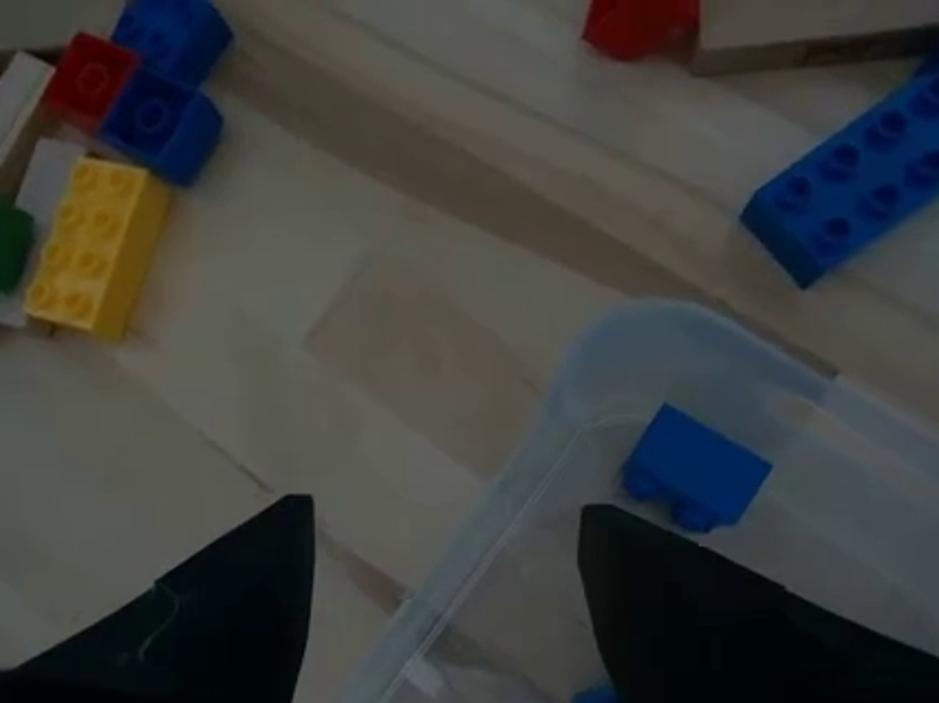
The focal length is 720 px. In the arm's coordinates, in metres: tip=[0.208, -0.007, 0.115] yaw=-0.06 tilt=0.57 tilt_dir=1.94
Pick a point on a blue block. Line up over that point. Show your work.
Blue block: pixel (695, 468)
Where the gripper would land: (523, 515)
Gap right in the picture ≈ 0.048 m
Gap up in the picture ≈ 0.013 m
Picture right, in the arm's axes = (cos(yaw), sin(yaw)) = (cos(-0.06), sin(-0.06)) = (0.998, -0.060)
Picture up, in the arm's axes = (-sin(yaw), cos(yaw)) = (0.060, 0.998)
Move = gap right × picture right + gap up × picture up = 0.048 × (0.998, -0.060) + 0.013 × (0.060, 0.998) = (0.049, 0.010) m
New position = tip + move = (0.208, -0.007) + (0.049, 0.010) = (0.257, 0.003) m
Length of the move = √(0.049² + 0.010²) = 0.050 m
Lined up before moving (within 0.02 m)? 0.050 ≥ 0.02, so no
